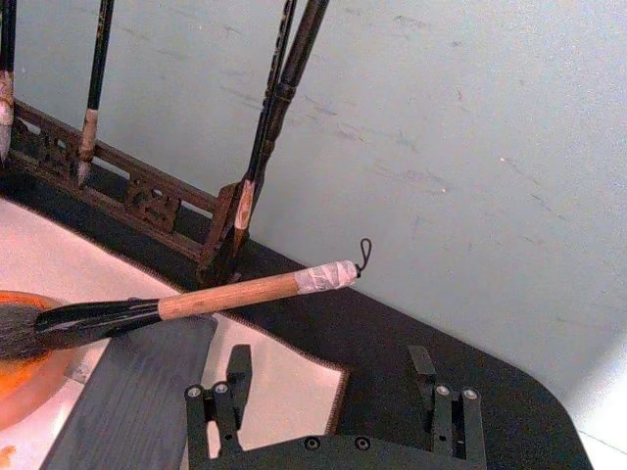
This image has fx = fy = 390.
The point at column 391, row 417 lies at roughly 321 millimetres from the camera.
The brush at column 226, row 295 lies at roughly 219 millimetres from the camera.
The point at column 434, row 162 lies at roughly 406 millimetres from the camera.
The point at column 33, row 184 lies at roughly 412 millimetres from the camera.
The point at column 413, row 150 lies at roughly 407 millimetres from the camera.
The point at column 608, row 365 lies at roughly 432 millimetres from the camera.
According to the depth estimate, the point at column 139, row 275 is 355 millimetres from the camera.
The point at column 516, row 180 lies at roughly 390 millimetres from the camera.
